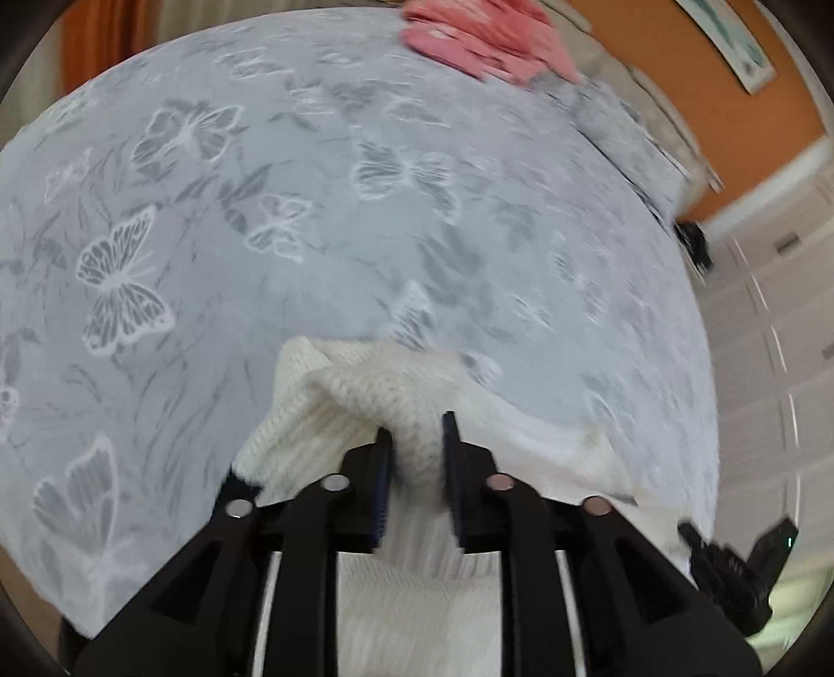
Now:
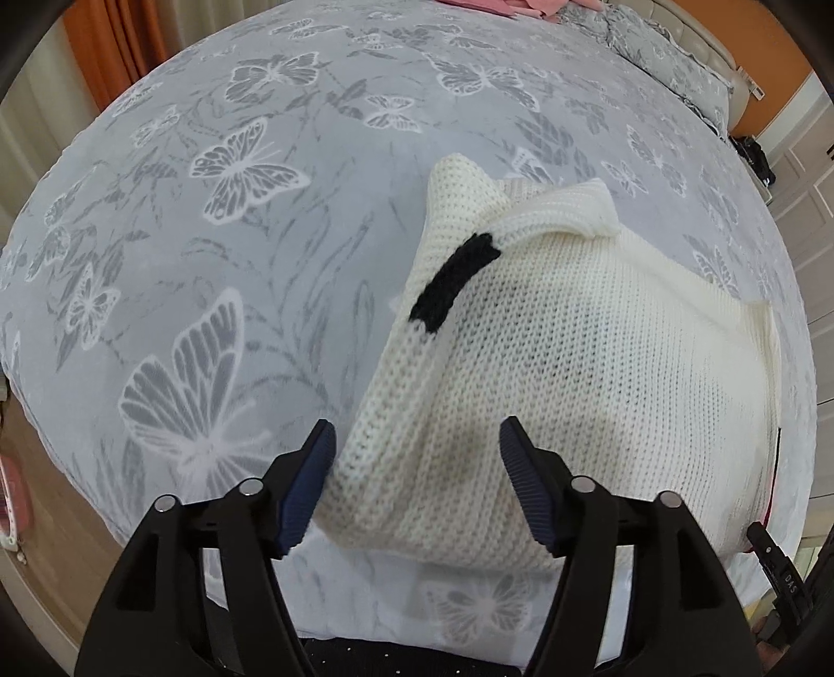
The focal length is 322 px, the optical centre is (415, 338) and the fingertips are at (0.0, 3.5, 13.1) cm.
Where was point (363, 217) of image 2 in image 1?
[217, 381]
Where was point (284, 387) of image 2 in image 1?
[152, 535]
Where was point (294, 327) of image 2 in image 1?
[156, 488]
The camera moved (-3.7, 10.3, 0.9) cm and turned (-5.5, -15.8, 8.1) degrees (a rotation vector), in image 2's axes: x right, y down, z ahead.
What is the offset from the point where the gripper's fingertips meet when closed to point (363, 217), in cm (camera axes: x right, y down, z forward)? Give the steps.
Match in image 1: (217, 381)
Lens distortion: too large to triangulate
Estimated depth ≈ 19.8 cm
Right of the camera ≈ -3.4 cm
Down from the camera ≈ -7.9 cm
From the fingertips = (right, down, depth) - fingertips = (-3.4, -7.9, 19.8) - (0.0, 3.5, 13.1) = (-3.4, -11.4, 6.7) cm
Would the fingertips close on that exact spot? no
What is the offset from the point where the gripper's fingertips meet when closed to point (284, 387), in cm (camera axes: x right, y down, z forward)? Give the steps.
Match in image 1: (152, 535)
Lens distortion: too large to triangulate
Estimated depth ≈ 15.8 cm
Right of the camera ≈ -6.9 cm
Down from the camera ≈ 2.6 cm
From the fingertips = (right, down, depth) - fingertips = (-6.9, 2.6, 15.8) - (0.0, 3.5, 13.1) = (-6.9, -0.9, 2.7) cm
Would the fingertips close on that exact spot? no
